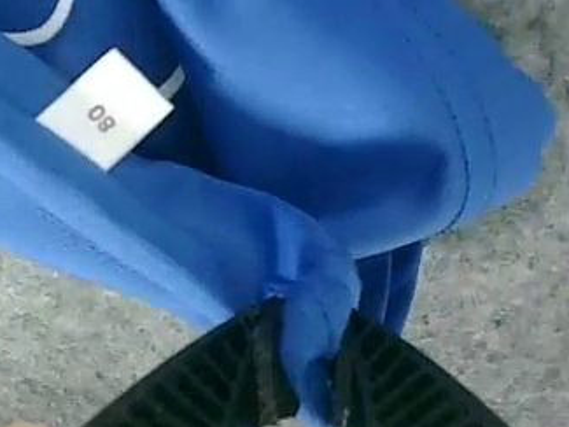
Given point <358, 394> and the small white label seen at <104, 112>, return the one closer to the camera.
Point <358, 394>.
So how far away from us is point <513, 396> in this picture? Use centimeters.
22.0cm.
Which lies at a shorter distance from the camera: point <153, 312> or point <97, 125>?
Point <97, 125>.
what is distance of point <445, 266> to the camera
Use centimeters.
19.8cm.
